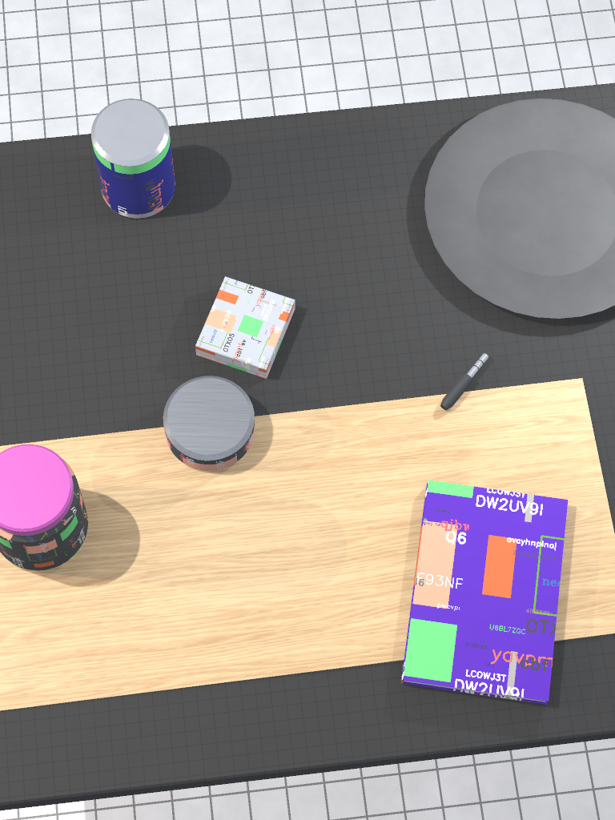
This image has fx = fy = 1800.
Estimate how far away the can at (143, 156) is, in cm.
172.8
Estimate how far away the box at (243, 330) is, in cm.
177.9
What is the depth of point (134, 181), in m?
1.718
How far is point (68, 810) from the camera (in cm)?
215.8
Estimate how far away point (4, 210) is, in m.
1.792
